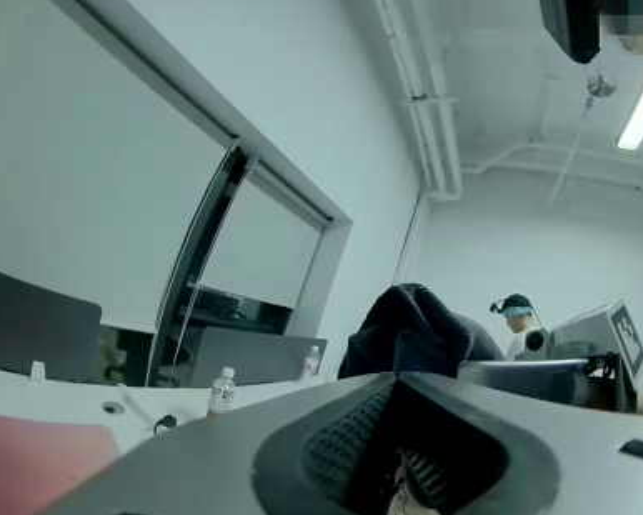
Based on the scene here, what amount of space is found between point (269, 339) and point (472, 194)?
8.722 feet

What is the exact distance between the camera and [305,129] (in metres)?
1.45

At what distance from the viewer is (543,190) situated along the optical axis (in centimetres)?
208.6

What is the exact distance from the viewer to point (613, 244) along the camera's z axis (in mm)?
1508

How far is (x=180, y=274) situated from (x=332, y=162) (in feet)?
3.70

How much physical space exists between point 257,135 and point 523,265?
2.60 metres

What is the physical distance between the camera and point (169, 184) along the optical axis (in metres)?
1.16

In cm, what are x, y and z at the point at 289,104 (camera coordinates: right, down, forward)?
(-21.7, -84.8, 132.1)

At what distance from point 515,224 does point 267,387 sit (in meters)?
2.74

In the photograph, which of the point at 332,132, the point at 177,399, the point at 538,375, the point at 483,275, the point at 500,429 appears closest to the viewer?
the point at 500,429

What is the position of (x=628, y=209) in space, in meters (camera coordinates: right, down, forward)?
(3.364, -0.563, 1.456)

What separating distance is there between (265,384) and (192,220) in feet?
2.88

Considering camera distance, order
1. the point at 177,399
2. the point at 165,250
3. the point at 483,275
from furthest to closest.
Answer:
1. the point at 483,275
2. the point at 165,250
3. the point at 177,399

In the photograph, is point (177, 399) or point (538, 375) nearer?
point (538, 375)

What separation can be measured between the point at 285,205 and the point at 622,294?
326.7cm

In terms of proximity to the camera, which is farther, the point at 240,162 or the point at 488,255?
the point at 488,255

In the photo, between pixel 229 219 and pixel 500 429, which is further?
pixel 229 219

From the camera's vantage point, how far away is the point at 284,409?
0.267 ft

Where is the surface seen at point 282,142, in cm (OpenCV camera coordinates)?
(-23.6, -62.8, 135.9)

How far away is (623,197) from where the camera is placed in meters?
1.51

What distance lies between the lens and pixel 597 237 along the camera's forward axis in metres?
1.64

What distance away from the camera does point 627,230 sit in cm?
143.6

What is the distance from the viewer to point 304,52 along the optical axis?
50.37 inches
